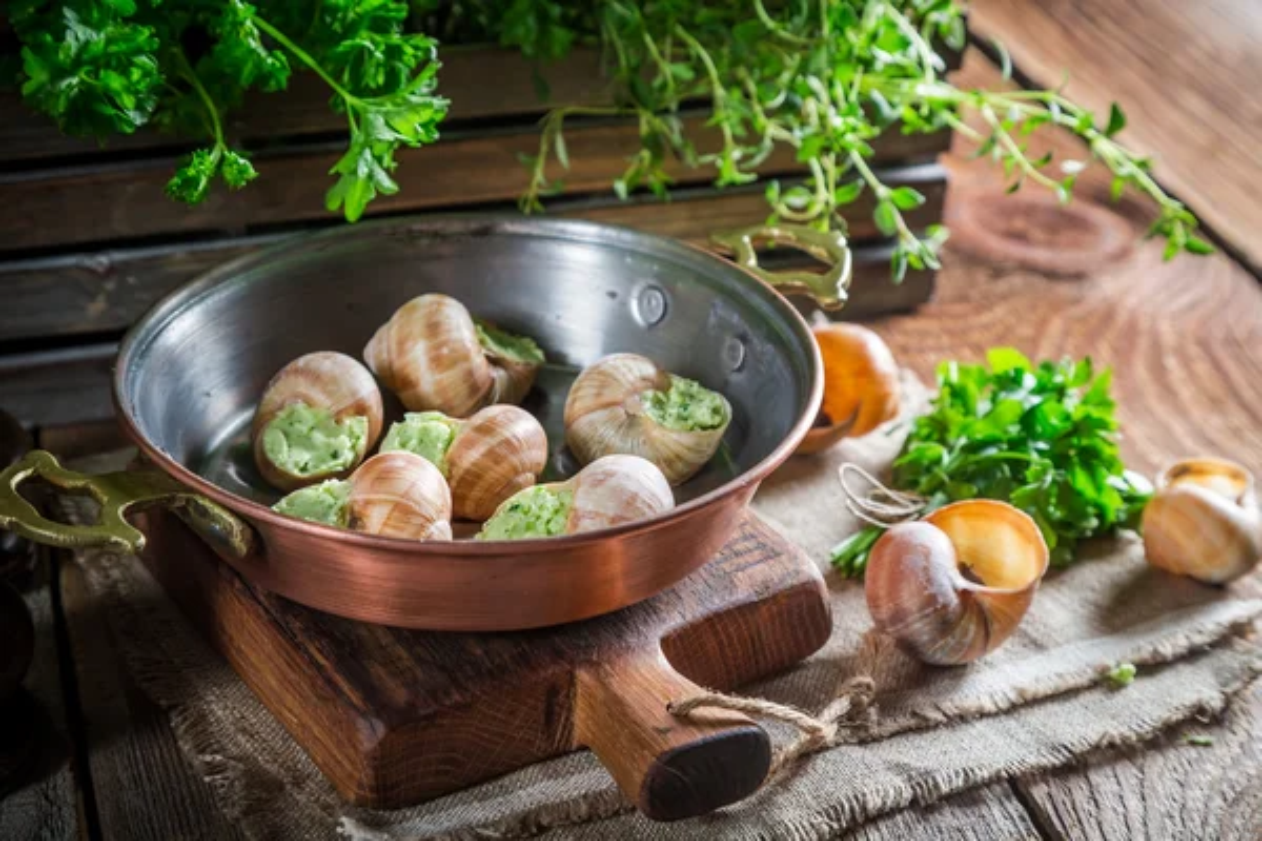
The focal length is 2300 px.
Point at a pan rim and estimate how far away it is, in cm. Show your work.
Location: (459, 226)
Edges: (112, 377), (819, 371)
Apparent size = √((819 − 112)² + (377 − 371)²) = 707 px
Physical size ≈ 16.4 cm
Depth = focal length × physical size / apparent size = 2300 × 16.4 / 707 = 53.4 cm
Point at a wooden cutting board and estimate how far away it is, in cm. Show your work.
Location: (518, 682)
Edges: (190, 619), (815, 650)
Apparent size = √((815 − 190)² + (650 − 619)²) = 626 px
Physical size ≈ 13.0 cm
Depth = focal length × physical size / apparent size = 2300 × 13.0 / 626 = 47.8 cm
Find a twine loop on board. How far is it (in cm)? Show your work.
Location: (808, 726)
Edges: (672, 713), (873, 701)
Apparent size = √((873 − 672)² + (713 − 701)²) = 201 px
Physical size ≈ 4.4 cm
Depth = focal length × physical size / apparent size = 2300 × 4.4 / 201 = 50.3 cm
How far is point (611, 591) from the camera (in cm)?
47.4
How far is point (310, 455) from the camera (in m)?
0.524
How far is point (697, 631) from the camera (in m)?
0.496
